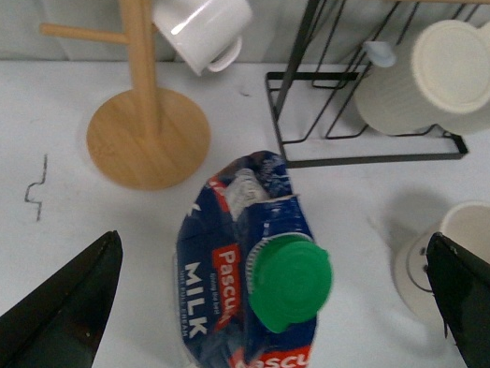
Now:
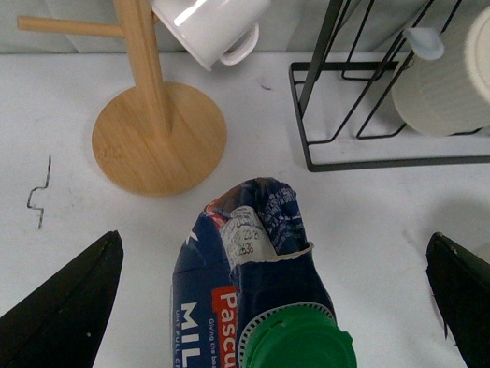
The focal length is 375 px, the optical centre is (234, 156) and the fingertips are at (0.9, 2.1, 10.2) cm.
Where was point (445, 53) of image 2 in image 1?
[397, 62]
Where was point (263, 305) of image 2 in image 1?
[264, 234]
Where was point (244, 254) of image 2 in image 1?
[249, 199]
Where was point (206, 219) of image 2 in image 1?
[207, 191]
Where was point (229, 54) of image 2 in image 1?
[214, 63]
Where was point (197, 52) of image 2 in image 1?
[190, 59]
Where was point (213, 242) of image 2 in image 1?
[214, 209]
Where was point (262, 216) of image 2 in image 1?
[258, 177]
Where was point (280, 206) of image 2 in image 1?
[273, 168]
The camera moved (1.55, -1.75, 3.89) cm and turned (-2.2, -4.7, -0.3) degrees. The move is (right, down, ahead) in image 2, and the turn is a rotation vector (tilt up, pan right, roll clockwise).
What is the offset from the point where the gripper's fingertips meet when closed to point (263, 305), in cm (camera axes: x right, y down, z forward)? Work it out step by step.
Same point in image 1: (264, 234)
Lens distortion: small
With the camera's turn undone = (264, 234) rotated by (2.2, 4.7, 0.3) degrees = (295, 220)
Parallax in y = 220 - 305 = -85 px
Pixels from centre = 220 - 156 = 64 px
Depth = (focal length * move down - pixels from centre * move ahead) / parallax = (375 * (-1.75) - 64 * 3.89) / (-85) = (-656.25 - 248.96) / (-85) = -905.21 / (-85) = 10.6 cm
Right of the camera = (x - centre x) * depth / focal length = (263 - 234) * 10.6 / 375 = 0.8 cm
Down from the camera = (y - centre y) * depth / focal length = (305 - 156) * 10.6 / 375 = 4.2 cm
Offset = (right, down, depth) - fingertips = (0.8, 4.2, 10.6) - (0.9, 2.1, 10.2) = (-0.1, 2.1, 0.4) cm
If I closed now, would that point be between the fingertips? no
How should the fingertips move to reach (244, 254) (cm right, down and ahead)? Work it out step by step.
Same point in image 1: (249, 199)
Lens distortion: small
With the camera's turn undone = (249, 199) rotated by (2.2, 4.7, 0.3) degrees = (280, 185)
Parallax in y = 185 - 254 = -69 px
Pixels from centre = 185 - 156 = 29 px
Depth = (focal length * move down - pixels from centre * move ahead) / parallax = (375 * (-1.75) - 29 * 3.89) / (-69) = (-656.25 - 112.81) / (-69) = -769.06 / (-69) = 11.1 cm
Right of the camera = (x - centre x) * depth / focal length = (244 - 234) * 11.1 / 375 = 0.3 cm
Down from the camera = (y - centre y) * depth / focal length = (254 - 156) * 11.1 / 375 = 2.9 cm
Offset = (right, down, depth) - fingertips = (0.3, 2.9, 11.1) - (0.9, 2.1, 10.2) = (-0.6, 0.8, 0.9) cm
If I closed now, would that point be between the fingertips? maybe
